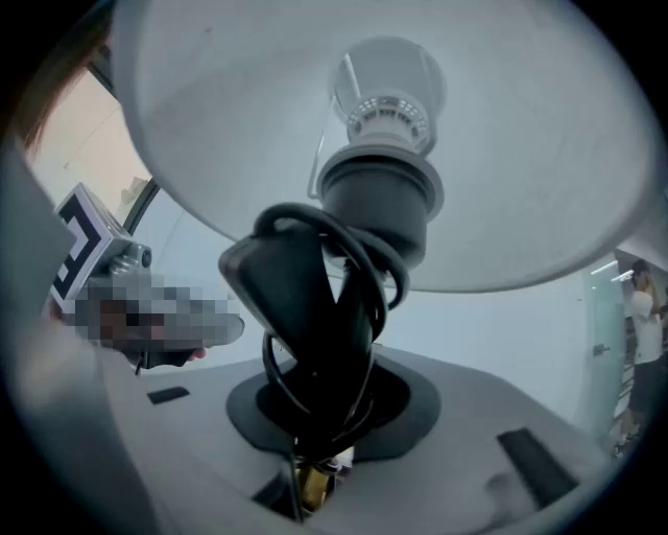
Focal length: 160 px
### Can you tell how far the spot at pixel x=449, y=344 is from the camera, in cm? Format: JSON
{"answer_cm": 72.7}

